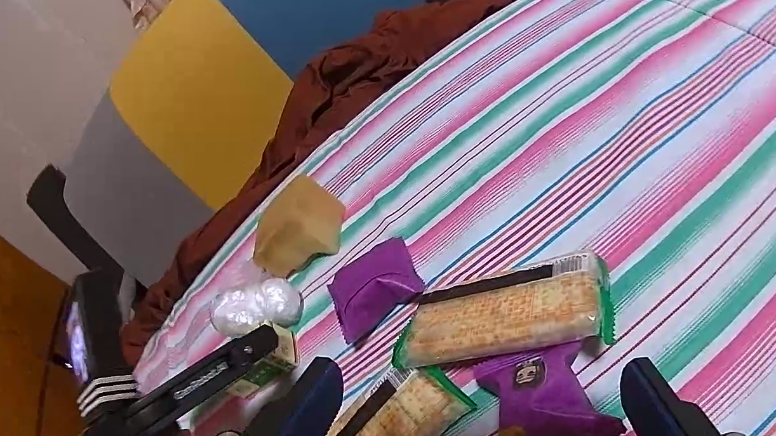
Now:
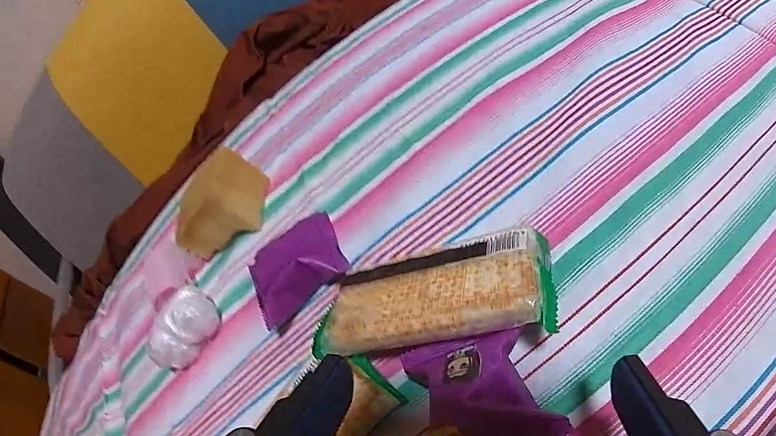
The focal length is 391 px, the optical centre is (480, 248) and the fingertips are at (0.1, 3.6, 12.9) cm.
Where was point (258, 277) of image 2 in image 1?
[337, 295]
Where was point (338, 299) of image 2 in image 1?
[416, 316]
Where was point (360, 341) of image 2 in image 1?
[436, 353]
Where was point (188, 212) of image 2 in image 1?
[267, 235]
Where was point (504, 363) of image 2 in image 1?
[566, 372]
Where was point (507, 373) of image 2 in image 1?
[569, 381]
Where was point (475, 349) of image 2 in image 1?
[541, 359]
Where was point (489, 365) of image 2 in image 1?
[554, 374]
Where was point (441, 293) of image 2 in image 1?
[512, 310]
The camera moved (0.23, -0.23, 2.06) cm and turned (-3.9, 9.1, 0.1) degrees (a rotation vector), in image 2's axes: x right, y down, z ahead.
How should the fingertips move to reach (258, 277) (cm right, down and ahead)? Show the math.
In image 1: (337, 295)
Lens distortion: too large to triangulate
Depth by eye ≈ 21.0 cm
Right of the camera ≈ -13.5 cm
Down from the camera ≈ 1.7 cm
From the fingertips = (right, down, depth) − fingertips = (-13.5, 1.7, 21.0) − (0.1, 3.6, 12.9) = (-13.6, -1.9, 8.1) cm
Between the fingers? no
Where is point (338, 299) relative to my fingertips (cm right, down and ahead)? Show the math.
In image 1: (416, 316)
Lens distortion: too large to triangulate
Depth by eye ≈ 18.2 cm
Right of the camera ≈ -7.0 cm
Down from the camera ≈ 2.5 cm
From the fingertips = (right, down, depth) − fingertips = (-7.0, 2.5, 18.2) − (0.1, 3.6, 12.9) = (-7.1, -1.1, 5.3) cm
Between the fingers? no
